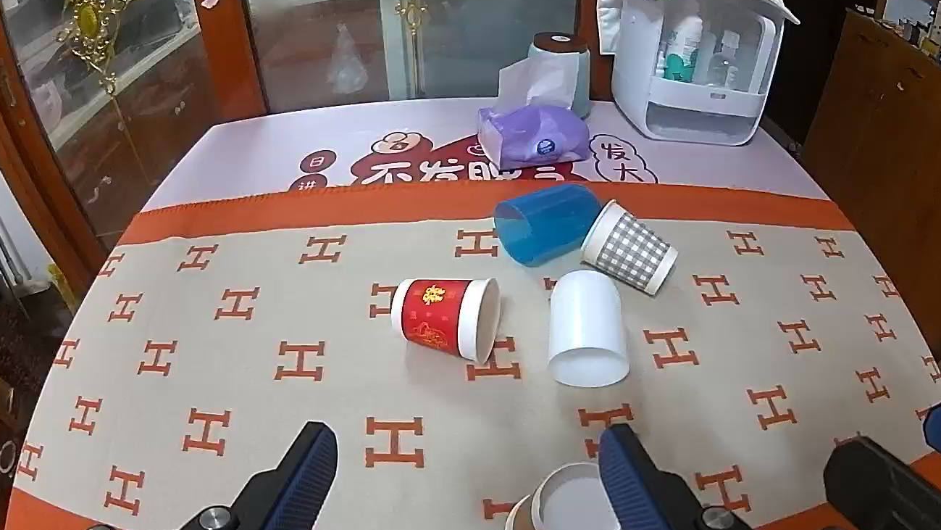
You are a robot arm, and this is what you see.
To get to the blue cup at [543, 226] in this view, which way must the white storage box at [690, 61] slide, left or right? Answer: Left.
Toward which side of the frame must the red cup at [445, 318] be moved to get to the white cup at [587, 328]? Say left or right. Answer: Right.
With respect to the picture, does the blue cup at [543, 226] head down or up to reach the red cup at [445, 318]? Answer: Down.
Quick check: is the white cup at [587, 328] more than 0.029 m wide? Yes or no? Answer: Yes.
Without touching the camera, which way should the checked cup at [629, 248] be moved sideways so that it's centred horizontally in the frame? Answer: Left.
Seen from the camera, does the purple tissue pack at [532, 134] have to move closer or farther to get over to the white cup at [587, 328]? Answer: Closer.
